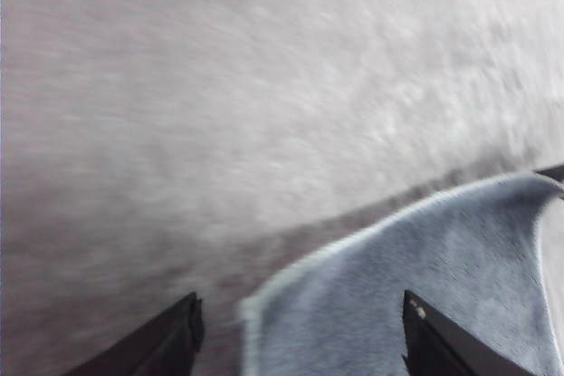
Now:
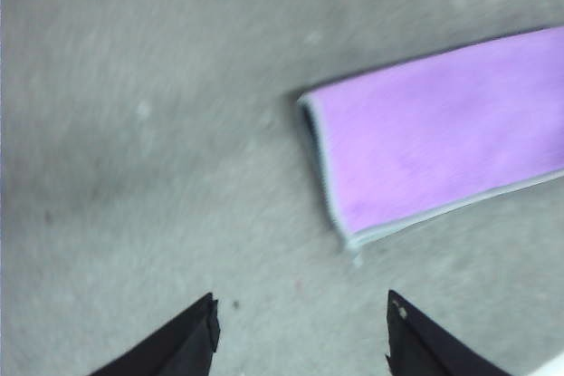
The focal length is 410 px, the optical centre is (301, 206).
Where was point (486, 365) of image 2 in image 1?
on the gripper
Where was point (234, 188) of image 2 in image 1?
out of view
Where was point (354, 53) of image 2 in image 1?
out of view
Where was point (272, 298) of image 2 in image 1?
out of view
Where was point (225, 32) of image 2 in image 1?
out of view
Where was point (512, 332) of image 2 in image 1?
out of view
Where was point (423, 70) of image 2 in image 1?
out of view
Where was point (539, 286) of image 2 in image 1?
out of view
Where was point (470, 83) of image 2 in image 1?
out of view
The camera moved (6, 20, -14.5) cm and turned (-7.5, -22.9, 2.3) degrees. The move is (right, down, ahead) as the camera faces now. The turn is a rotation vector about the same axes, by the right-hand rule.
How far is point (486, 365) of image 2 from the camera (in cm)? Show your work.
Match in image 1: it moves with the camera, so can't triangulate
Depth by eye ≈ 8.6 cm
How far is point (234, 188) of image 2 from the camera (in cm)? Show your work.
Match in image 1: out of view, so can't triangulate
Depth by eye ≈ 27.6 cm
